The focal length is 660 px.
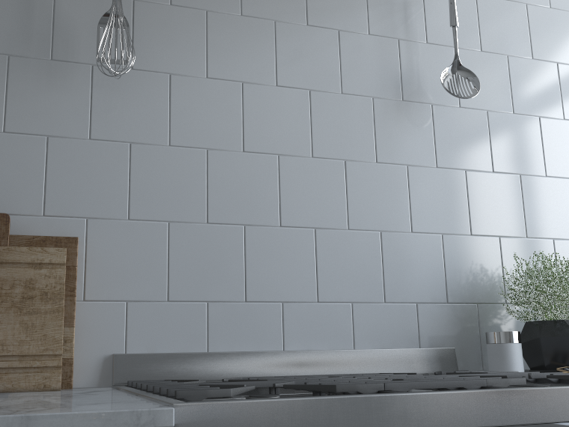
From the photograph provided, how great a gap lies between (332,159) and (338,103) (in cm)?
14

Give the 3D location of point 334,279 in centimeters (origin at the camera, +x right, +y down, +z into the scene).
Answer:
(11, 15, 150)

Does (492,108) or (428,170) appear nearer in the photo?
(428,170)

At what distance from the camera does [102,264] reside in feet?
4.34

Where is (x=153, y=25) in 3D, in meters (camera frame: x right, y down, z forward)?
(-0.29, -0.42, 1.47)

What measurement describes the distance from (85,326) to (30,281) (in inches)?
6.1

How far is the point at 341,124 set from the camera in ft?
5.20

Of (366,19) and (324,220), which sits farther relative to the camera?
(366,19)

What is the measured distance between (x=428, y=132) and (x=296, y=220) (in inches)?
17.2

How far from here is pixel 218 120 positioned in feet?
4.85

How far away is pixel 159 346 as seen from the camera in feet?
4.36

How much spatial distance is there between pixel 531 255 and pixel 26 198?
1214 millimetres

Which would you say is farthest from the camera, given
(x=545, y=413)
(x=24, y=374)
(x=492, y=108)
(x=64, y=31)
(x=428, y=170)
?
(x=492, y=108)

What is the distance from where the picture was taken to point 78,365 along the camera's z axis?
127cm

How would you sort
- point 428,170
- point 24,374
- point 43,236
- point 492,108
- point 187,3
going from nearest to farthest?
point 24,374
point 43,236
point 187,3
point 428,170
point 492,108

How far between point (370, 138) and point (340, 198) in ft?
0.59

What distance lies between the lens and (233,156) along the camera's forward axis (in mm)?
1471

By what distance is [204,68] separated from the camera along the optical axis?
1.49m

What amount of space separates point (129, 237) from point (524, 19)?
4.11 ft

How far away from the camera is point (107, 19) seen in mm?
1359

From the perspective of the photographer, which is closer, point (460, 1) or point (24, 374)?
point (24, 374)

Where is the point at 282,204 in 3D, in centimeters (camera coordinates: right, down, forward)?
(0, -2, 149)

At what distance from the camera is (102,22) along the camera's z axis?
1356 millimetres
